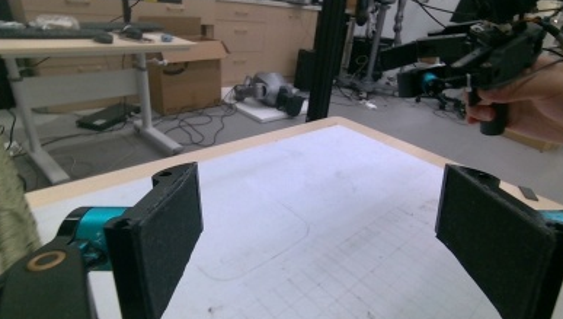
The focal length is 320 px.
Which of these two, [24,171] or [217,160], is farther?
[24,171]

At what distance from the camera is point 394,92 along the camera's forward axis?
3.698m

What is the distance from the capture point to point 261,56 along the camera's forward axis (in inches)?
127.57

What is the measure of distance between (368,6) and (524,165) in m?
2.490

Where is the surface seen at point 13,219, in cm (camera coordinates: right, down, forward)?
(-16.0, 3.6, 19.0)

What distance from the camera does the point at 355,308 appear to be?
295mm

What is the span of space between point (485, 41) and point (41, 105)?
190.6 cm

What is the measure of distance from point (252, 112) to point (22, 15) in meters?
1.547

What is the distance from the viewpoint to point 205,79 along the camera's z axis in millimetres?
2564

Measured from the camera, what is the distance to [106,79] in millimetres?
1778

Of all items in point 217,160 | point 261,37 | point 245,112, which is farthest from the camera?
point 261,37

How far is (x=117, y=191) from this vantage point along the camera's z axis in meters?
0.428

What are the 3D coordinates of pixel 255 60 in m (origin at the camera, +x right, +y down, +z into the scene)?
(-0.263, -0.998, 3.215)

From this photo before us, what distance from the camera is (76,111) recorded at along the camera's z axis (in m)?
2.315

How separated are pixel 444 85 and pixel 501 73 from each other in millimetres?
42

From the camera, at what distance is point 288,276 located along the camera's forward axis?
323 millimetres

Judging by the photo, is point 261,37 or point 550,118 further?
point 261,37

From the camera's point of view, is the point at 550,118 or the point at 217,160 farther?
the point at 217,160

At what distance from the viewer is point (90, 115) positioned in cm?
218.9

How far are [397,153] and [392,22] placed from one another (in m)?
4.049

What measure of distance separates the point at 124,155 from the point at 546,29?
1968mm

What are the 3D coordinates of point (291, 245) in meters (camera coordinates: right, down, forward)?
(0.012, 0.100, 0.364)

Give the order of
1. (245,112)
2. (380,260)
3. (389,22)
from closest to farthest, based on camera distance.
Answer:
1. (380,260)
2. (245,112)
3. (389,22)
